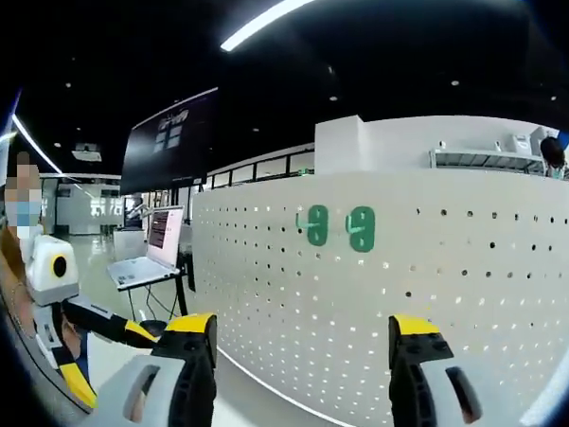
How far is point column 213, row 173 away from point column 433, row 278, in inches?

About 234.5 inches apart.

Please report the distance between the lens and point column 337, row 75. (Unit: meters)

The camera is 1.973 meters from point column 337, row 75.

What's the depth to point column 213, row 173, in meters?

Point column 213, row 173 sits about 5.527 meters away.

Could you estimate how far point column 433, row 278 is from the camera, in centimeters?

It's 13.4 centimeters away.

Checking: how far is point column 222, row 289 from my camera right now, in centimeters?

Its depth is about 35.0 centimeters.

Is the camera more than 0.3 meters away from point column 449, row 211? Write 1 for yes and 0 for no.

0

